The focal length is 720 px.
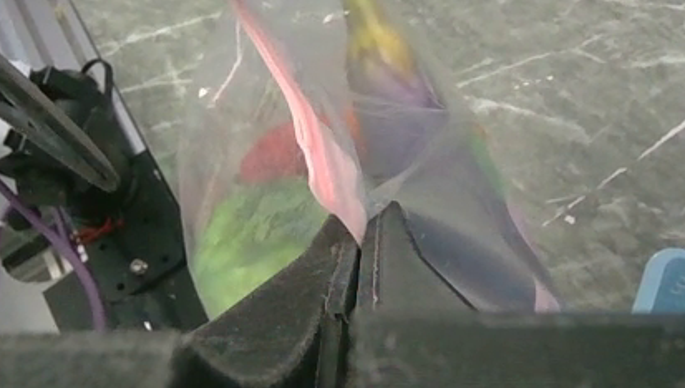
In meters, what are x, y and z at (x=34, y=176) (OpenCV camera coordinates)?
(-0.214, -0.014, 0.520)

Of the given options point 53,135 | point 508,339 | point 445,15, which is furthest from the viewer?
point 445,15

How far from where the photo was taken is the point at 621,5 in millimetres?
613

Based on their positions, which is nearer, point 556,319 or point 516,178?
point 556,319

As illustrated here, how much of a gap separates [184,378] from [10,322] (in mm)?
640

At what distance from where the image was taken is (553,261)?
0.54m

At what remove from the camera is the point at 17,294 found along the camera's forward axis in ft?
2.04

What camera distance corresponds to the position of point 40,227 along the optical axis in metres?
0.60

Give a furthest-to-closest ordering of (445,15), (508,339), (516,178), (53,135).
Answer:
1. (445,15)
2. (516,178)
3. (53,135)
4. (508,339)

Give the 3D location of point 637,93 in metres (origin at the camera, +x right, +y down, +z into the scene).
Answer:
(0.247, -0.084, 0.579)

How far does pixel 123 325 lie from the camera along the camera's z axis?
58.5cm

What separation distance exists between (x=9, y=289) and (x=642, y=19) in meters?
0.59

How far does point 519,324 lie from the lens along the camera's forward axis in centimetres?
3.5

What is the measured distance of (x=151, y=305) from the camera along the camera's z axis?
58.8 cm

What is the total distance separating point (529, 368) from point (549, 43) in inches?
24.46

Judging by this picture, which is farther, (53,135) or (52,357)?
(53,135)

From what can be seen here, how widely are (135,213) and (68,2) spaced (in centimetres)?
26.3

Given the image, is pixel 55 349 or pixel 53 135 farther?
pixel 53 135

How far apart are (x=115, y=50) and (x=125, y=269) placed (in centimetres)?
23.1

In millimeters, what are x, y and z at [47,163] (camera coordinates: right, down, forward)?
(-201, -22, 509)

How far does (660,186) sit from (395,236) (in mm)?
491

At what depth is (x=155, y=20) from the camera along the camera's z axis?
2.331 ft

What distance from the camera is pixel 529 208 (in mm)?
562
